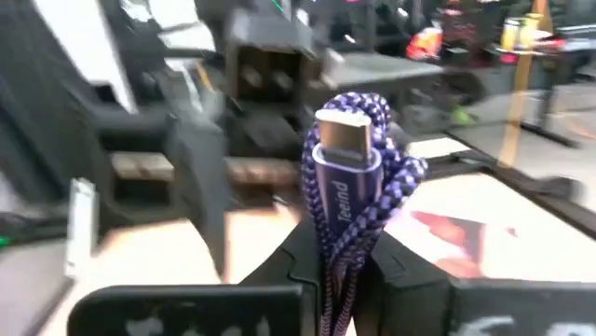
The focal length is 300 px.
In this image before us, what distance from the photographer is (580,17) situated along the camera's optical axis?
3399 mm

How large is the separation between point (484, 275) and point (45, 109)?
0.654 m

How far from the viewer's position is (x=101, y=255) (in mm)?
489

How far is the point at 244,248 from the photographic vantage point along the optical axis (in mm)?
469

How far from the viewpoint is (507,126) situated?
9.921 feet

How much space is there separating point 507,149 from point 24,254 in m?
3.024

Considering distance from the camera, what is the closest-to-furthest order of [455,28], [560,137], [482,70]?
[455,28]
[482,70]
[560,137]

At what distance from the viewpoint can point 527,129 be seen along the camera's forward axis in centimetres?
292.3

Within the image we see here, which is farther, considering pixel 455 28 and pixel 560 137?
pixel 560 137

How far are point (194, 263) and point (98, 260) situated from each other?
16.6 cm

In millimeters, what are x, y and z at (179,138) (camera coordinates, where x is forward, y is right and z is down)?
(168, -69, -16)

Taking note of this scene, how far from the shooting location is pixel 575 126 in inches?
111.61

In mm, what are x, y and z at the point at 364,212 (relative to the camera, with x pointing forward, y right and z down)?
(65, 13, 9)

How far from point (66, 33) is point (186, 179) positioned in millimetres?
3346

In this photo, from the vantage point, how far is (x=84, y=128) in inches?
18.26

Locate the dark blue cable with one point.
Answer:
(354, 200)

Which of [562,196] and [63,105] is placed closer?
[63,105]

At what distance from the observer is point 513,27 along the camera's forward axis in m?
2.215
